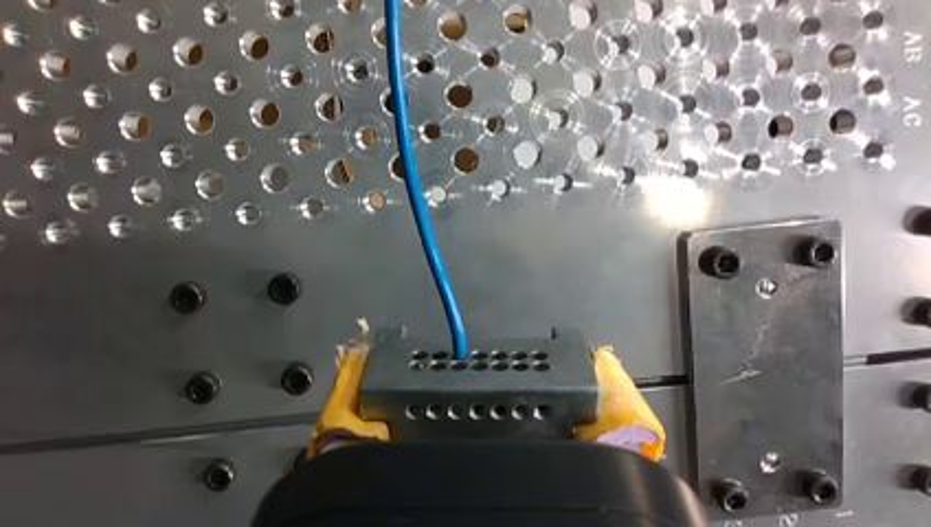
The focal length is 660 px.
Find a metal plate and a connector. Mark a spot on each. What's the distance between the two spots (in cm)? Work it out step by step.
Metal plate: at (760, 363), depth ≈ 21.9 cm
Connector: at (477, 380), depth ≈ 11.2 cm
Offset in the image plane ≈ 9.5 cm
Depth offset = 21.9 - 11.2 = 10.7 cm
Straight-line distance = √(offset in the image plane² + depth offset²) = √(9.5² + 10.7²) = 14.3 cm
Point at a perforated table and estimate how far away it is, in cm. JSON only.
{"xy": [141, 251], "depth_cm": 21.0}
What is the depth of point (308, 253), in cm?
21.2
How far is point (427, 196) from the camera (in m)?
0.209
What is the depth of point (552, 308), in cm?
21.7
